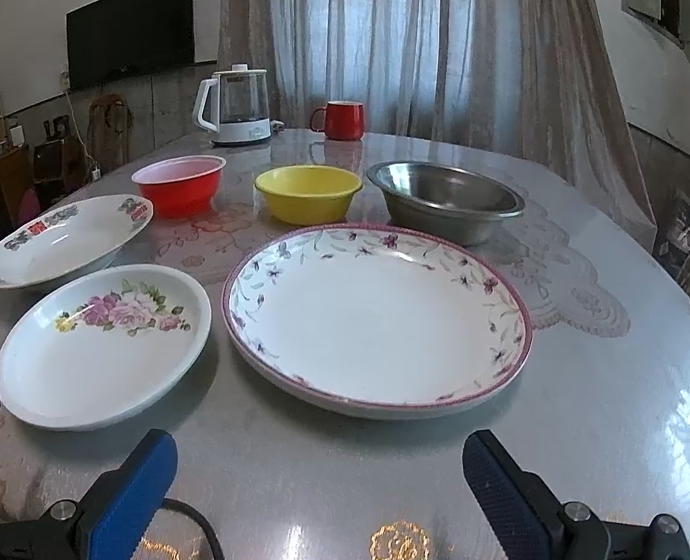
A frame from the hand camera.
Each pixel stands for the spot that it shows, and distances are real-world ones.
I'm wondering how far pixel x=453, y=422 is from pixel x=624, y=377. Around 17 centimetres
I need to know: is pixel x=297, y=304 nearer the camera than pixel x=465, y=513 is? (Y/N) N
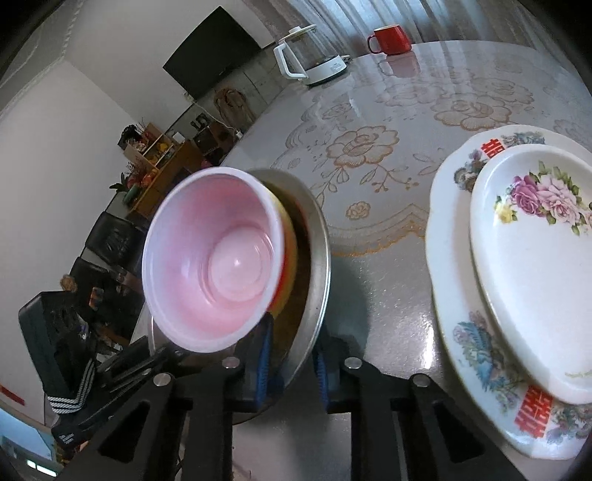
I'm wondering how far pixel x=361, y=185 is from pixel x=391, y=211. Around 5 centimetres
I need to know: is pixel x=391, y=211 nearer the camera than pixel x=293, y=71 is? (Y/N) Y
